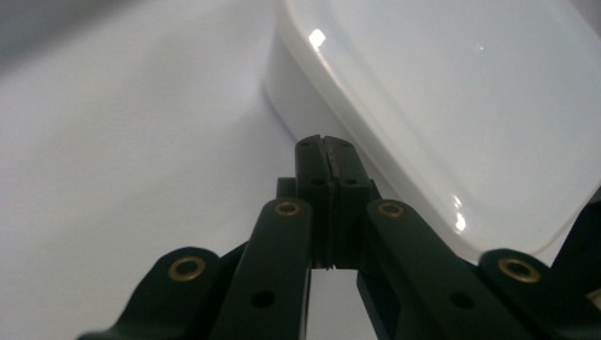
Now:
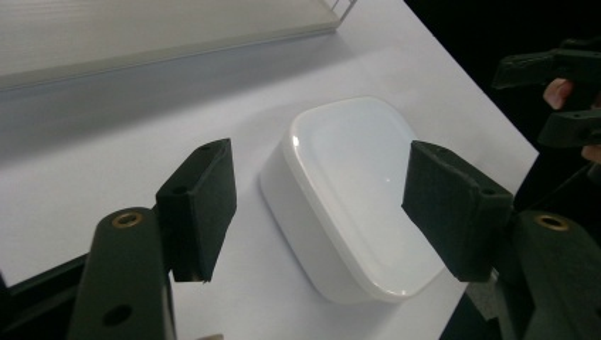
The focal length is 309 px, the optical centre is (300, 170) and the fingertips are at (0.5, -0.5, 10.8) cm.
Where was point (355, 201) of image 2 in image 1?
[419, 95]
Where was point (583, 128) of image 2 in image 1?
out of view
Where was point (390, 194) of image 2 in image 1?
[486, 70]
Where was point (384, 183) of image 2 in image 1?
[473, 53]
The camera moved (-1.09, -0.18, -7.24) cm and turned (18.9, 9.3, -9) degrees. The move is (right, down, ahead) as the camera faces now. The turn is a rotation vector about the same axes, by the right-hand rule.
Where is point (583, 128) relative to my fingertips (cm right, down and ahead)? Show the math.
In image 1: out of view, so can't triangulate
Depth by eye ≈ 19.1 cm
Right of the camera ≈ 17.7 cm
Down from the camera ≈ -2.6 cm
From the fingertips = (right, down, depth) − fingertips = (17.7, -2.6, 19.1) − (0.5, -0.5, 10.8) = (17.2, -2.1, 8.3) cm
Between the fingers? no
